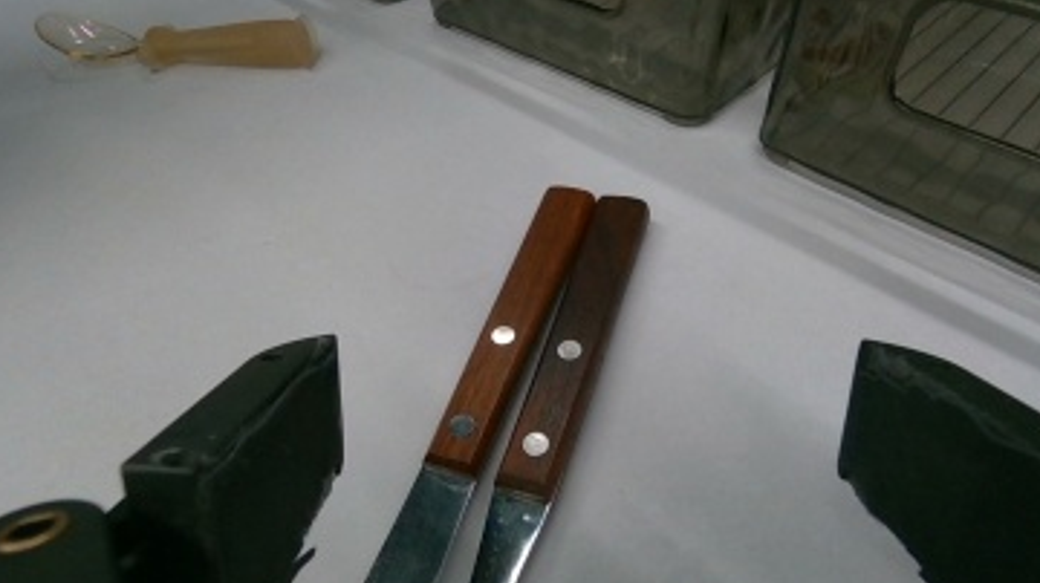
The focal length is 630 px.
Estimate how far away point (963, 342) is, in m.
0.158
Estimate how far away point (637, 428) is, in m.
0.149
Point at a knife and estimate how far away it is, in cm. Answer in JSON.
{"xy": [431, 523], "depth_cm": 13.1}
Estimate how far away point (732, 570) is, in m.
0.126
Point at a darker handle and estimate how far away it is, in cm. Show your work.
Location: (567, 367)
Edge pixels: (551, 336), (602, 355)
Span in the image = sqrt((602 - 551)^2 + (355 - 336)^2) = 54 px
Actual span: about 1.3 cm
Depth = focal length * actual span / span in the image = 630 * 1.3 / 54 = 15.2 cm
